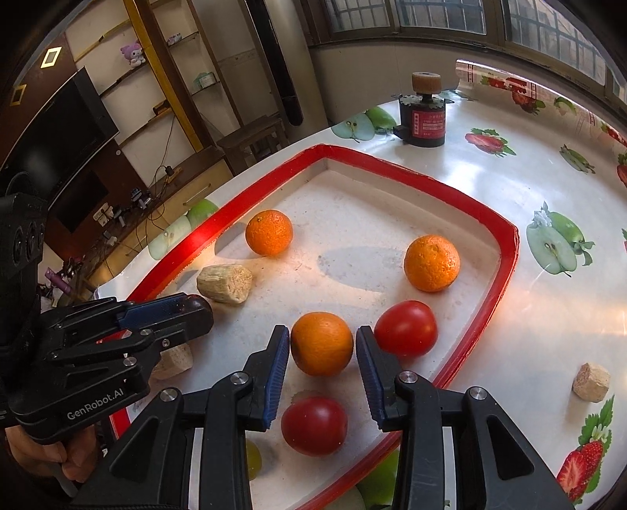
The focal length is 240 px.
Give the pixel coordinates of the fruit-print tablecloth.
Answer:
[549,188]

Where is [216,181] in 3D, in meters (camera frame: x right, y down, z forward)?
(-0.714, -0.619, 1.490)

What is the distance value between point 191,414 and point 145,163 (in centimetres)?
207.0

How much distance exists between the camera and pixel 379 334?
4.62 inches

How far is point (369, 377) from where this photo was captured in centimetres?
8.6

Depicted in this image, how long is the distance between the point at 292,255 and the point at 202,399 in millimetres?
131

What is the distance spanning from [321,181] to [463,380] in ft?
0.693

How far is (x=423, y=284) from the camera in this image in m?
0.132

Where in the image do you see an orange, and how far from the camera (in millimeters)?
(321, 343), 107 millimeters

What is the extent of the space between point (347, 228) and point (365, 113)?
19.9 cm

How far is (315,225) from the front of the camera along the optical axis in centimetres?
19.7

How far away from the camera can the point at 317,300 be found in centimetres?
15.8

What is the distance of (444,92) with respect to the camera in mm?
327

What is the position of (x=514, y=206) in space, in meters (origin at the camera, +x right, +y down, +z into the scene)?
(0.182, -0.059, 0.166)

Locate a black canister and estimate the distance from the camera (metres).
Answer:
[423,118], 0.213 metres

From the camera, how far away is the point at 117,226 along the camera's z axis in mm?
1297

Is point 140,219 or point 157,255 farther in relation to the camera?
point 140,219

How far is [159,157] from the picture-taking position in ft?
4.713

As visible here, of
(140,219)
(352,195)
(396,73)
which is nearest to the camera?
(352,195)

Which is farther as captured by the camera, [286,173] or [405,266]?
[286,173]
